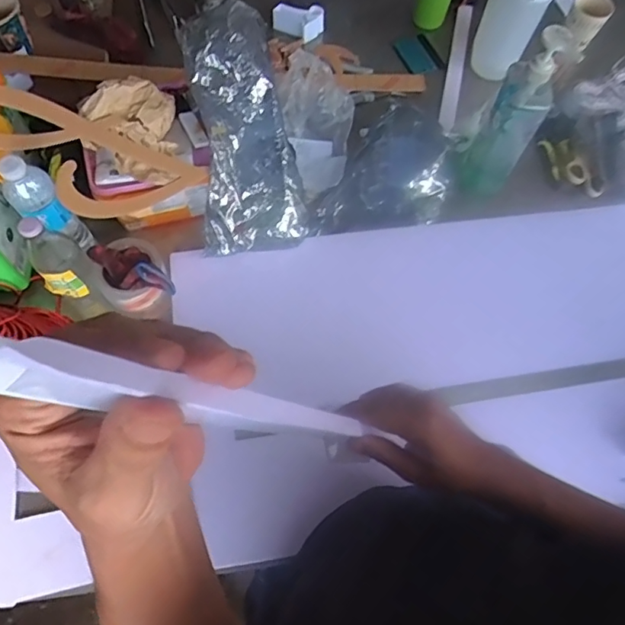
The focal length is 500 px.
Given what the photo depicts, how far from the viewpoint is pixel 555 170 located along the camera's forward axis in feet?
2.93

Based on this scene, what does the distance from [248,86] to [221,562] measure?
2.190 feet

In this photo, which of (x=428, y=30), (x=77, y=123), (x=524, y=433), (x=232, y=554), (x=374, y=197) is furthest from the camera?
(x=428, y=30)

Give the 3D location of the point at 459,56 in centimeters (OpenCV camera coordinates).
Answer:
(32.2, -56.0, 109.9)

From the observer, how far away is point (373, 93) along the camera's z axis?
1017mm

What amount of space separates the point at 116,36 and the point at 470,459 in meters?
1.06

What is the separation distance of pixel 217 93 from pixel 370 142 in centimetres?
28.5

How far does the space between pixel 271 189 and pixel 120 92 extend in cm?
25.3

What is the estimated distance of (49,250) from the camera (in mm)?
718

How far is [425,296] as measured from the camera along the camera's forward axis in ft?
3.40

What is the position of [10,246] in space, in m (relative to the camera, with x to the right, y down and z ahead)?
(-0.438, -0.096, 0.727)

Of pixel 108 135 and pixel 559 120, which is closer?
pixel 108 135

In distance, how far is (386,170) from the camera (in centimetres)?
89.4

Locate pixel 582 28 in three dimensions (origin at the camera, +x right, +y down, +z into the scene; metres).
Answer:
(0.586, -0.615, 1.086)

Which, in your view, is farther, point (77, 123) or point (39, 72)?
point (39, 72)

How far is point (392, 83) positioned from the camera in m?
1.01

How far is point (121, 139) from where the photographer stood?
0.72 meters

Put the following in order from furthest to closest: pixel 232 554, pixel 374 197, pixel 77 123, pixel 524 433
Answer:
pixel 374 197, pixel 524 433, pixel 77 123, pixel 232 554

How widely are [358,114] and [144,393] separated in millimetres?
919

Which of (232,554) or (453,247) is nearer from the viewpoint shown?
(232,554)

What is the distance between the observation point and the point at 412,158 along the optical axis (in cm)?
90.2

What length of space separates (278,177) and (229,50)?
0.19m

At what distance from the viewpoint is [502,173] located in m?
0.84
